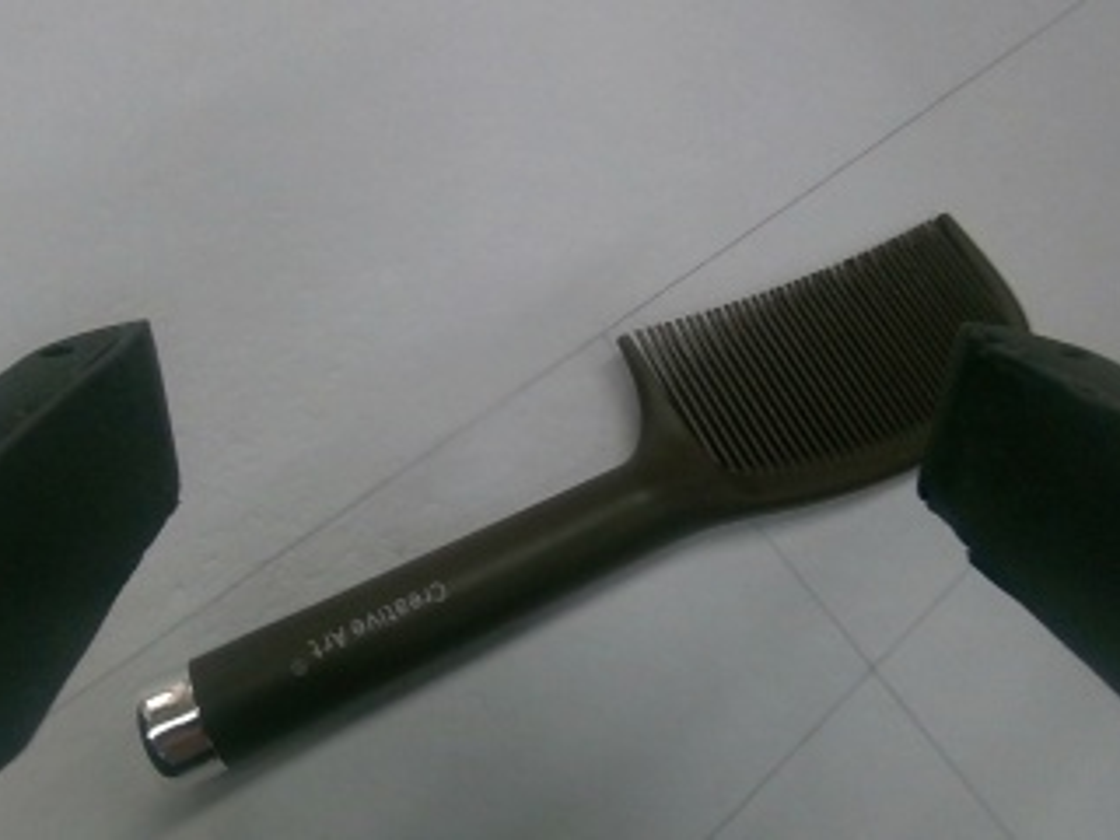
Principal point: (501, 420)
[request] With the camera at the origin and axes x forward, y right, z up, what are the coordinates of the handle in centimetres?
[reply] (12.7, -3.3, -4.1)
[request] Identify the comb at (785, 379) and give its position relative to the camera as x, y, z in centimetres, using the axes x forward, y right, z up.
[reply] (17.2, 6.4, 0.9)
